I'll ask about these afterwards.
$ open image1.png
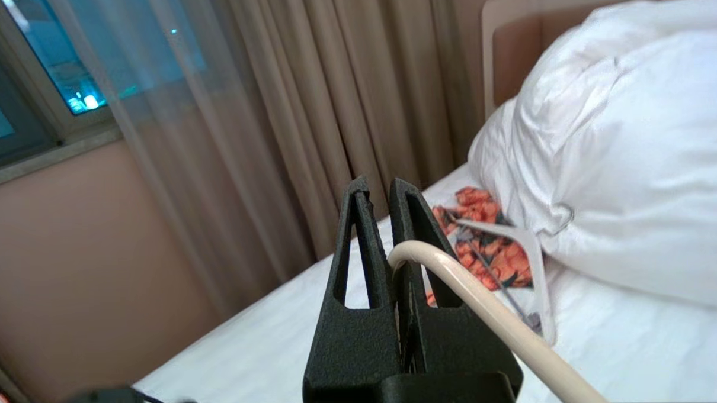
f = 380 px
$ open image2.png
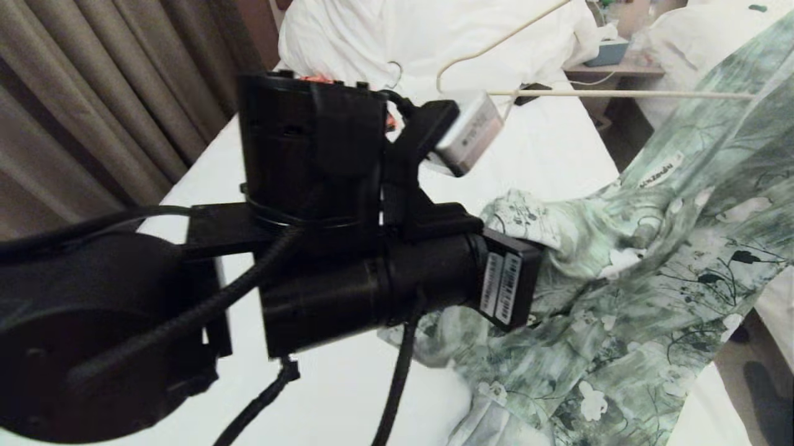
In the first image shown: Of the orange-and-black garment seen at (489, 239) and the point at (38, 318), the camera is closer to the orange-and-black garment seen at (489, 239).
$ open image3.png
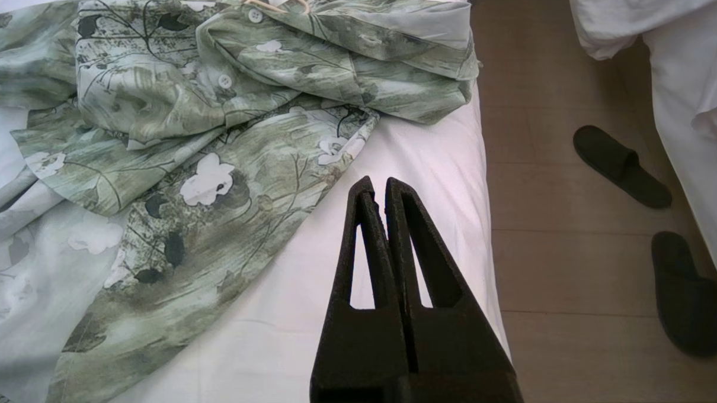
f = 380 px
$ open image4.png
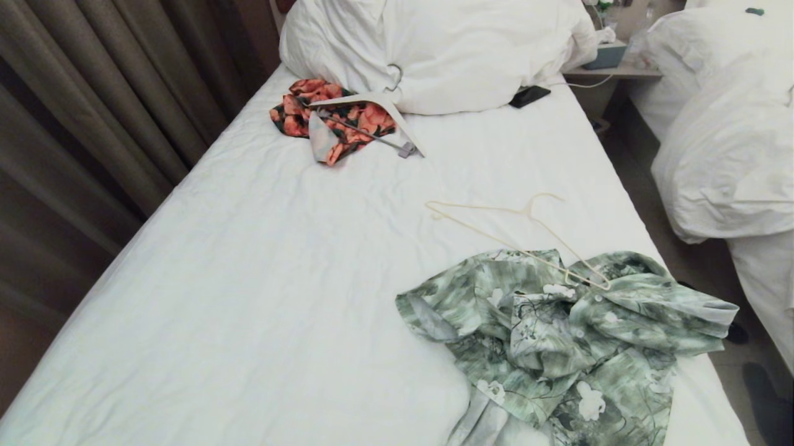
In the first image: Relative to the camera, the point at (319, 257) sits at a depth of 1.8 metres.
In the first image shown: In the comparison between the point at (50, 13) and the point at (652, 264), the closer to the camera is the point at (652, 264).
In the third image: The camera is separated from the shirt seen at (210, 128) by 0.3 metres.
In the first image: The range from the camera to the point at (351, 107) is 1.8 metres.
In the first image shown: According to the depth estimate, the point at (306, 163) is 1.7 metres from the camera.
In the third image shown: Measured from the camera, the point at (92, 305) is 0.3 metres away.
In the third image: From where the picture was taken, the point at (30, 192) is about 0.3 metres away.
